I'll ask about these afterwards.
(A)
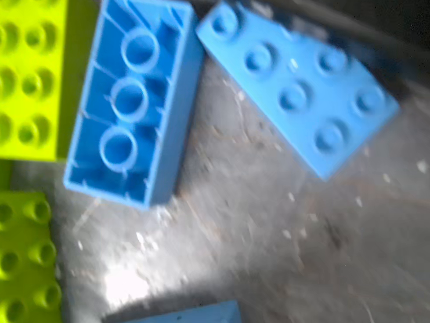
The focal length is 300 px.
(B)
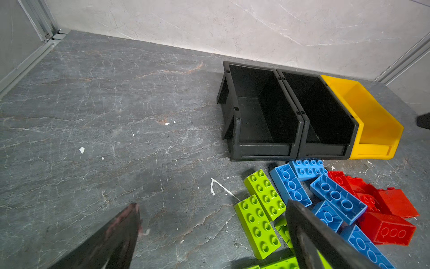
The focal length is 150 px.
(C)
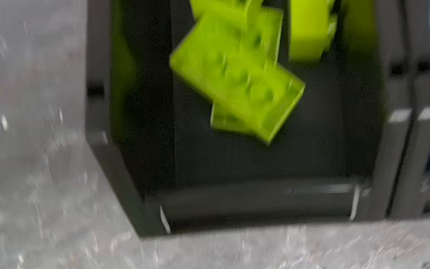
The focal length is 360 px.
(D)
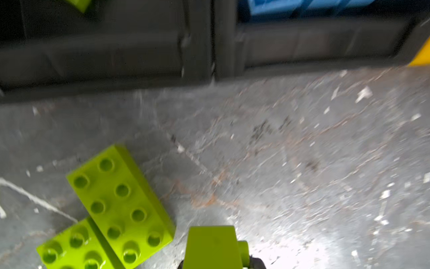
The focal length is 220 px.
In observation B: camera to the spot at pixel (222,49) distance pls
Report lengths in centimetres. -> 50 cm.
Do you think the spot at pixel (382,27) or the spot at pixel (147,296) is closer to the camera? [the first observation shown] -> The spot at pixel (382,27).
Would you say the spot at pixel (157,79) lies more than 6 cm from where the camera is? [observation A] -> Yep.
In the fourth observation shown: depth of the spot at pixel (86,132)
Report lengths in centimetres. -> 15 cm.
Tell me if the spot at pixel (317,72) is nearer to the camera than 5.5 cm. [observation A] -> Nope.
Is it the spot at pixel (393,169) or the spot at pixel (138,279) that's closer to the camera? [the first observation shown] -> The spot at pixel (393,169).
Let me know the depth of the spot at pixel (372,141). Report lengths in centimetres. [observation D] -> 16 cm.
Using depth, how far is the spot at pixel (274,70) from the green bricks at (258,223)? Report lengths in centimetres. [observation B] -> 28 cm.
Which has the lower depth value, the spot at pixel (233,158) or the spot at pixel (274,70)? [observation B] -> The spot at pixel (233,158).
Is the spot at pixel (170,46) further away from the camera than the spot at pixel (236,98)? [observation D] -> Nope.
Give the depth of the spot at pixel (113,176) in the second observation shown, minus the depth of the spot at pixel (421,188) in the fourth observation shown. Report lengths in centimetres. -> 5 cm.
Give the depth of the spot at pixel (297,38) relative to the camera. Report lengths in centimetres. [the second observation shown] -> 50 cm.
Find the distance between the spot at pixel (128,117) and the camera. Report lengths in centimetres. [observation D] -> 15 cm.
